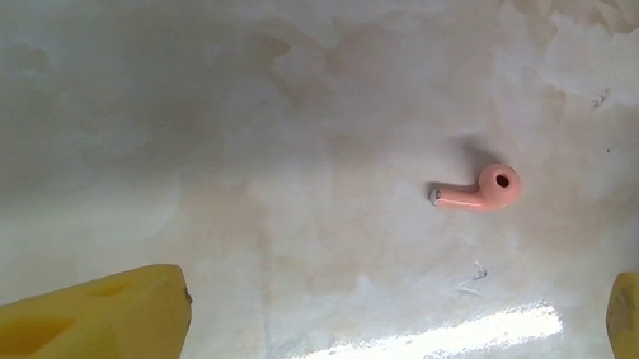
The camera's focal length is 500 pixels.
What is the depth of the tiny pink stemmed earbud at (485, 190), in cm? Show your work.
True span ≈ 2.5 cm
Opposite edges: (451, 206), (517, 177)
Span in the image = √((517 - 451)² + (206 - 177)²) = 72 px
Distance from the camera = focal length · true span / span in the image = 500 · 2.5 / 72 = 17.4 cm
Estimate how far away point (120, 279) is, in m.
0.085
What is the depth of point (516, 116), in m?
0.188
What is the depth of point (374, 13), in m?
0.172
